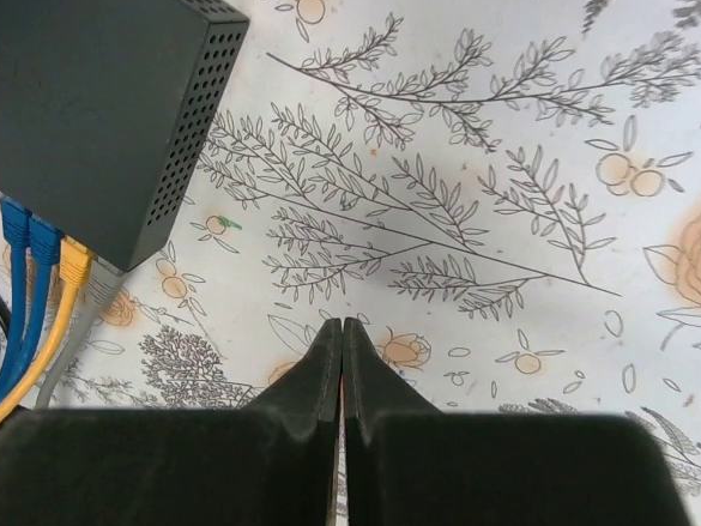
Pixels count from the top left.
Taking depth into account, what's the distance between the surface at (529, 112) and the surface at (672, 360) (cm)?
10.0 centimetres
Estimate the distance between the camera and the surface at (363, 356). (Unit: cm)
10.8 centimetres
between the surface at (644, 374) and the surface at (633, 18) which is further from camera
the surface at (644, 374)
Estimate depth: the surface at (328, 351). (Unit: cm)
11.2 centimetres
What's the z-distance of the surface at (672, 360) from the camera (cm)?
16.1 centimetres
please estimate depth for the surface at (564, 68)
(Unit: cm)
13.1 centimetres
the depth at the surface at (529, 112) (cm)?
13.8 centimetres
